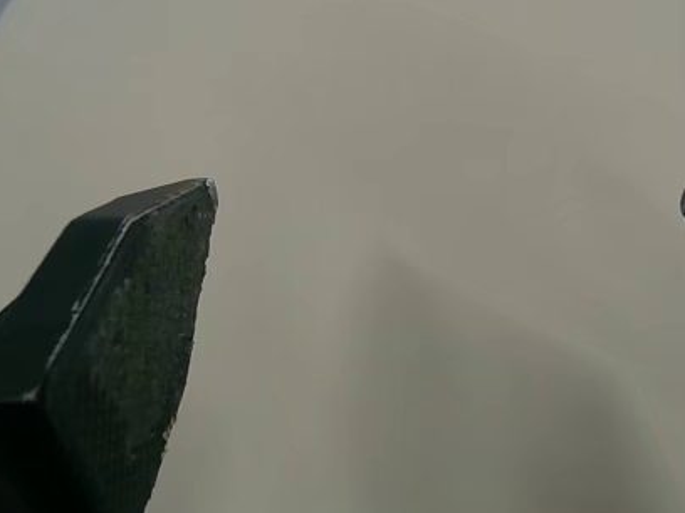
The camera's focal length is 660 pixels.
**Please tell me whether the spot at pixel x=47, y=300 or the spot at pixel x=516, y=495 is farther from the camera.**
the spot at pixel x=516, y=495

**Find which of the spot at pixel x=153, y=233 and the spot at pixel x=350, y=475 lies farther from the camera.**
the spot at pixel x=350, y=475

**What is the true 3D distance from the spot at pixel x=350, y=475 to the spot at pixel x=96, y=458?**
6 centimetres

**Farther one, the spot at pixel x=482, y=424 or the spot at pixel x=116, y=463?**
the spot at pixel x=482, y=424

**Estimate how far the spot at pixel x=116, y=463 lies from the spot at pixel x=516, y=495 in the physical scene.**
7 centimetres

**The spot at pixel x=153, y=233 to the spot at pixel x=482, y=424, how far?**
7 centimetres

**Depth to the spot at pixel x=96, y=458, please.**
6 centimetres

